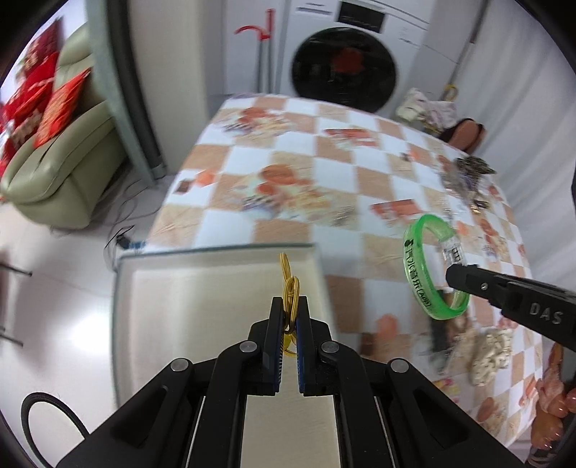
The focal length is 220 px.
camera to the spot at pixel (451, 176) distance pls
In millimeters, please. Roughly 341 millimeters
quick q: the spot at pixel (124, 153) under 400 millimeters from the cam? No
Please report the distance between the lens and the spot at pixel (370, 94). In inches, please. Roughly 32.3 inches
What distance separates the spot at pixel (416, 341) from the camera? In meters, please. Roughly 0.218 meters
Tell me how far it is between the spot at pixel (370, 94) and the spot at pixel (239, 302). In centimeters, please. Roughly 107.0 centimeters
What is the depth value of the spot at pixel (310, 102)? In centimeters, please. Roughly 40.9 centimeters
